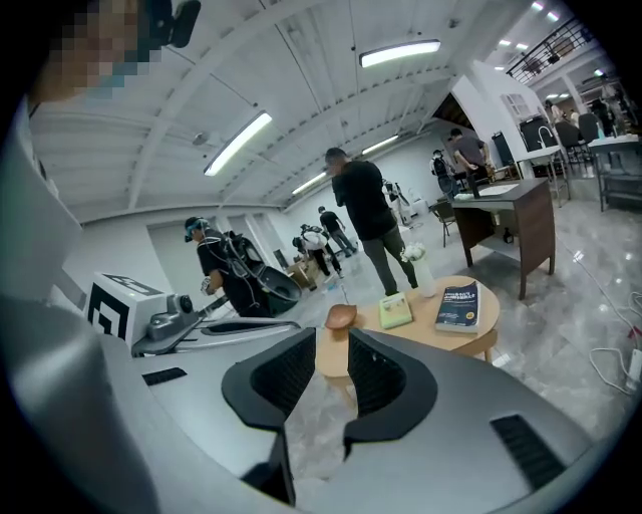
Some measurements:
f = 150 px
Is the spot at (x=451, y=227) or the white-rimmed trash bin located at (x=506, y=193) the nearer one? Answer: This image doesn't seem to have a white-rimmed trash bin in it.
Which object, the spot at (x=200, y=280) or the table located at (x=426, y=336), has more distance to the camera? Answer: The spot at (x=200, y=280) sits farther back.
